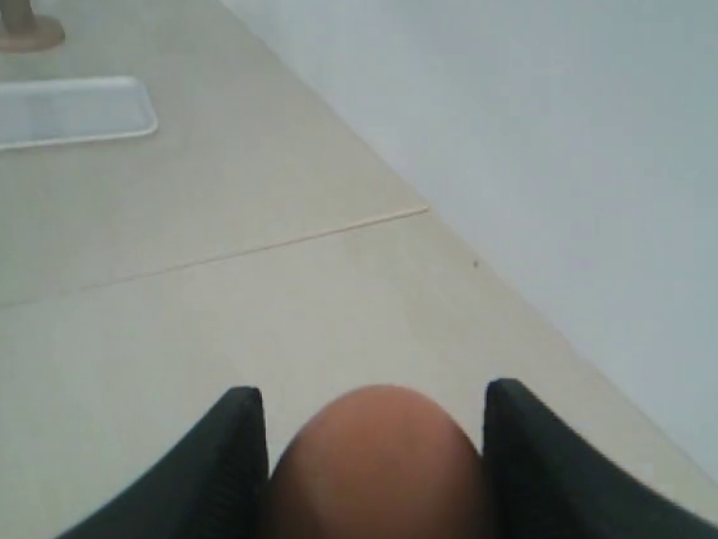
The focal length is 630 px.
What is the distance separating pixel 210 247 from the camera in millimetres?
677

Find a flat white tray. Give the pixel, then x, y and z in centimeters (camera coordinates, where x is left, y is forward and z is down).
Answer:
(54,113), at (39.5, 82.3, -20.3)

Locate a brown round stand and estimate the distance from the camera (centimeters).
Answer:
(21, 26), 93.4 centimeters

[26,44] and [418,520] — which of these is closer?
[418,520]

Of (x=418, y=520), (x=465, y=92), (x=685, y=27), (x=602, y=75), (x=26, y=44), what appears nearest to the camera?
(x=418, y=520)

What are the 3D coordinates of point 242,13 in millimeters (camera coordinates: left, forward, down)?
(214, 1151, -469)

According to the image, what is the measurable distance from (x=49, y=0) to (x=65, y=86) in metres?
0.352

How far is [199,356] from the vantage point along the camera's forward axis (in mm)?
571

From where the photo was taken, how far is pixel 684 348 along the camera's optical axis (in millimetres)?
527

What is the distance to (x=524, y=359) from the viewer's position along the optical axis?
0.614m

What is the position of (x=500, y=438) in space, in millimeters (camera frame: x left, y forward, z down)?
(-24, 107, 29)

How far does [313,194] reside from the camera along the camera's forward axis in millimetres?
770

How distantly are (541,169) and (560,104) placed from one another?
2.72 inches

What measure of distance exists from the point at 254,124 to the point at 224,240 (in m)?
0.258

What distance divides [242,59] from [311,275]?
0.524m

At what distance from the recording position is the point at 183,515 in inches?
3.00

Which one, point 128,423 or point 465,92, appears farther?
point 465,92

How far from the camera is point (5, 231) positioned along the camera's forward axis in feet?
2.161

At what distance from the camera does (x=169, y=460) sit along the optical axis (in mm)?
91
